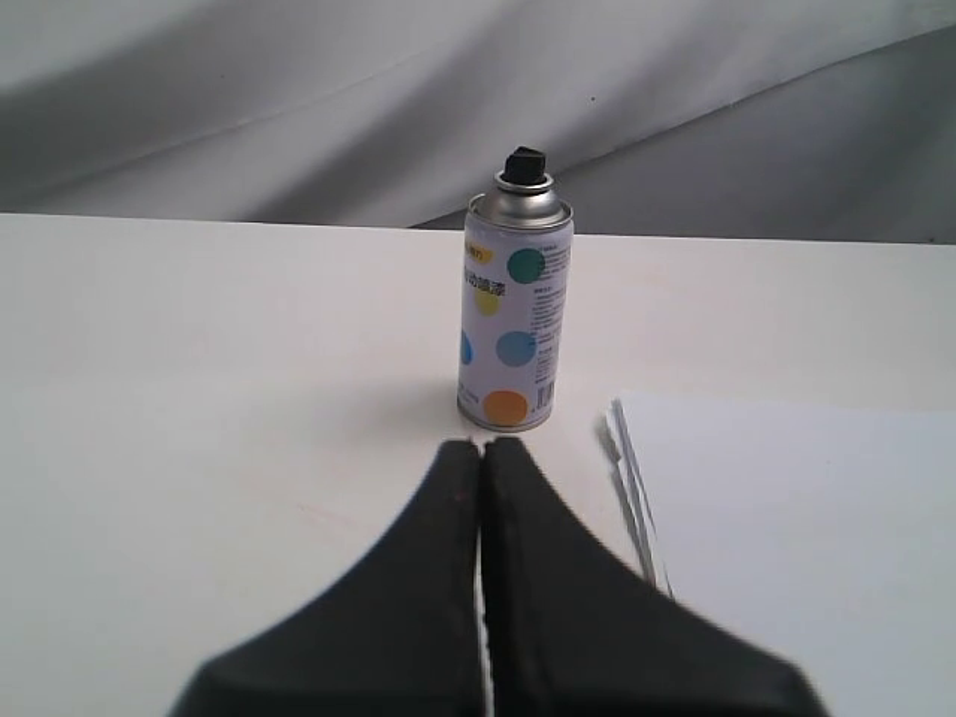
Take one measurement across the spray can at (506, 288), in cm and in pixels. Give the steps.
Physical size: about 5.6 cm
Edges: (464, 287), (565, 291)
Size in pixels = sqrt((565 - 464)^2 + (291 - 287)^2) = 101 px
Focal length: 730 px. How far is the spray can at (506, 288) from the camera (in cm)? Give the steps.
Distance from the camera = focal length * physical size / size in pixels = 730 * 5.6 / 101 = 40.5 cm
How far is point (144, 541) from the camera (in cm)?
35.0
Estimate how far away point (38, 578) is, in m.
0.330
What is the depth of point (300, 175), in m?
0.917
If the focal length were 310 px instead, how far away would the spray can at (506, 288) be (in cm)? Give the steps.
Distance from the camera = focal length * physical size / size in pixels = 310 * 5.6 / 101 = 17.2 cm
